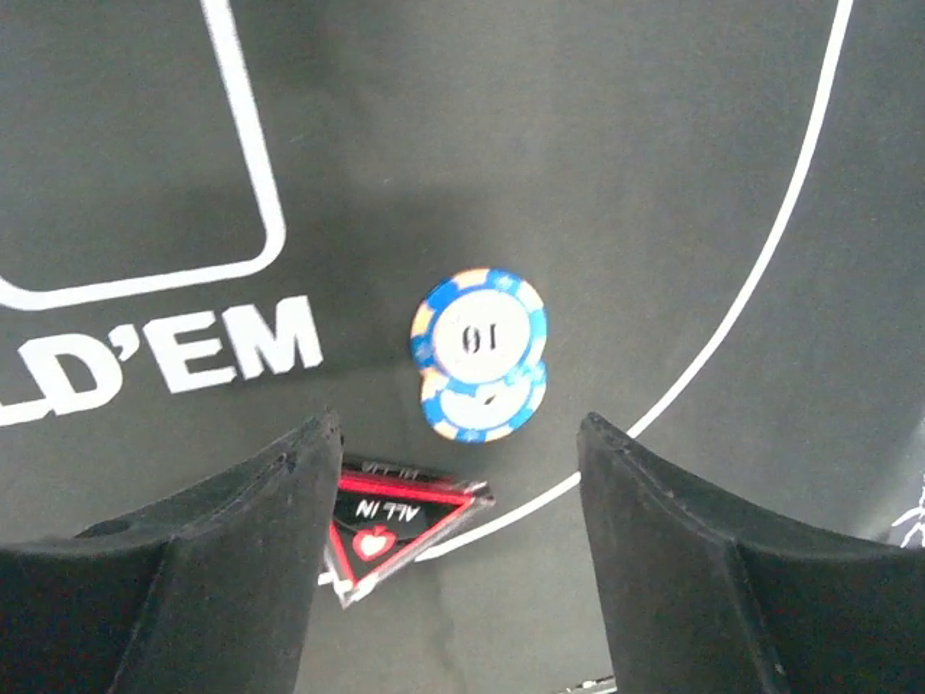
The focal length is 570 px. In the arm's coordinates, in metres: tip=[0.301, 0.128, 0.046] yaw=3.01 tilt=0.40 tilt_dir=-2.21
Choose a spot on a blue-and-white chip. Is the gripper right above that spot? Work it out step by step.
Blue-and-white chip: pixel (480, 324)
Going straight down, the gripper lands at: (439, 372)
Error right in the image ≈ 0.012 m
Error up in the image ≈ 0.015 m
Image right, in the arm's axes = (cos(yaw), sin(yaw)) = (cos(3.01), sin(3.01)) = (-0.991, 0.131)
Image up, in the arm's axes = (-sin(yaw), cos(yaw)) = (-0.131, -0.991)
Move = error right × image right + error up × image up = 0.012 × (-0.991, 0.131) + 0.015 × (-0.131, -0.991) = (-0.014, -0.013) m
New position = tip + move = (0.301, 0.128) + (-0.014, -0.013) = (0.287, 0.115) m
Distance to move = √((-0.014)² + (-0.013)²) = 0.019 m
Lined up (within 0.02 m)? 0.019 < 0.02, so yes
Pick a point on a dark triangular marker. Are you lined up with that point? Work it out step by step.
Dark triangular marker: pixel (393, 509)
Going straight down, the gripper lands at: (439, 372)
Error right in the image ≈ -0.017 m
Error up in the image ≈ -0.051 m
Image right, in the arm's axes = (cos(yaw), sin(yaw)) = (cos(3.01), sin(3.01)) = (-0.991, 0.131)
Image up, in the arm's axes = (-sin(yaw), cos(yaw)) = (-0.131, -0.991)
Move = error right × image right + error up × image up = -0.017 × (-0.991, 0.131) + (-0.051) × (-0.131, -0.991) = (0.024, 0.048) m
New position = tip + move = (0.301, 0.128) + (0.024, 0.048) = (0.325, 0.176) m
Distance to move = √(0.024² + 0.048²) = 0.054 m
Lined up (within 0.02 m)? 0.054 ≥ 0.02, so no
